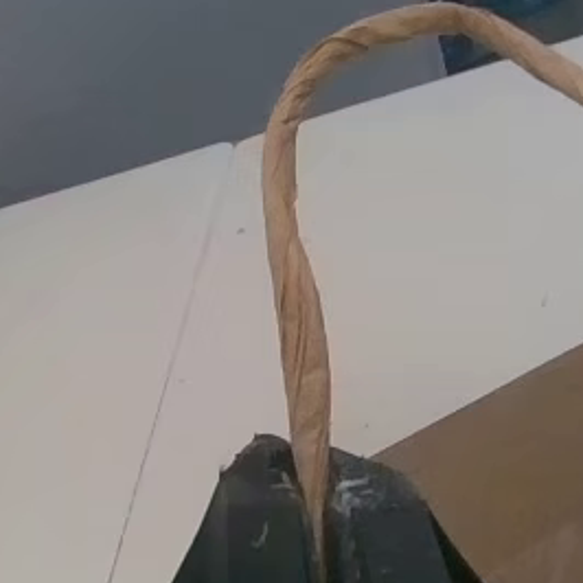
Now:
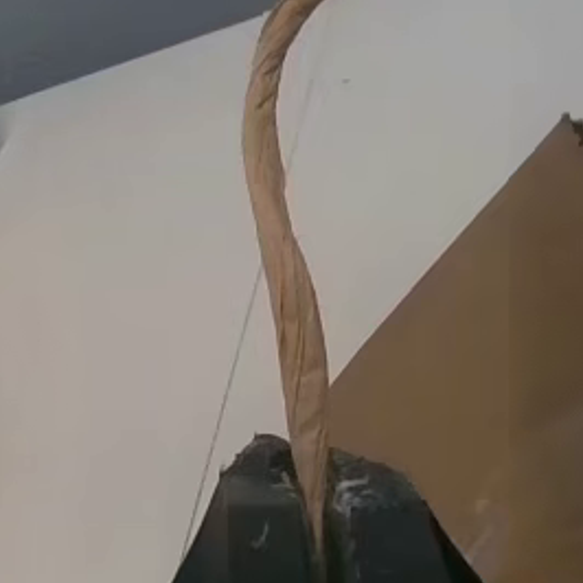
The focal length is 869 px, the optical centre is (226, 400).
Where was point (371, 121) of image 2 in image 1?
[262, 266]
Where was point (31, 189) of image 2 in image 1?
out of view
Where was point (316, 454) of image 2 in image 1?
on the gripper
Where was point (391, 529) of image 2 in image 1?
on the gripper
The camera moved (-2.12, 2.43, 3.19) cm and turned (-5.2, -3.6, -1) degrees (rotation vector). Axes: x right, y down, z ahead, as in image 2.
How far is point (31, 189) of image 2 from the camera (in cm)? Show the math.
Same point in image 1: out of view, so can't triangulate
Depth by eye ~ 55.0 cm
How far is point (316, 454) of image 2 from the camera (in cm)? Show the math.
Same point in image 1: it moves with the camera, so can't triangulate
Depth by eye ~ 8.5 cm
